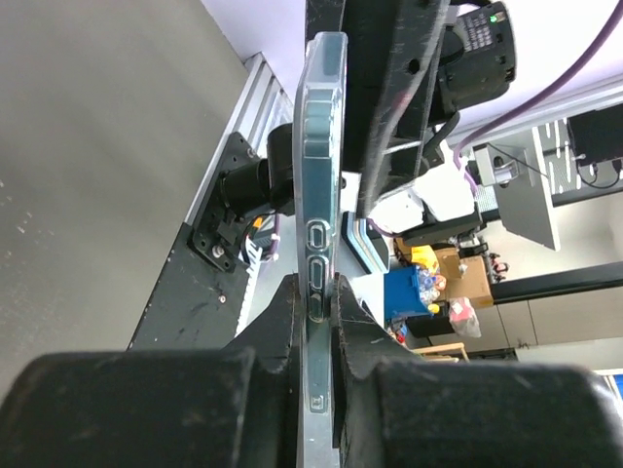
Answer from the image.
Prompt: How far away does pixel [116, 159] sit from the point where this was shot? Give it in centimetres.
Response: Somewhere near 34 centimetres.

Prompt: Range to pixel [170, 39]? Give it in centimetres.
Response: Pixel [170, 39] sits about 45 centimetres away.

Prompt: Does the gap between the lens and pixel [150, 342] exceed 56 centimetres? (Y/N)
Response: N

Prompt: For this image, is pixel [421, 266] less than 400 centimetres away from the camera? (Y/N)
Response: Y

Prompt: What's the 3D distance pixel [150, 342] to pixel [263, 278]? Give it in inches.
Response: It's about 8 inches.

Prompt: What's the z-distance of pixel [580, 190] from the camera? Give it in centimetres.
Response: Roughly 433 centimetres.

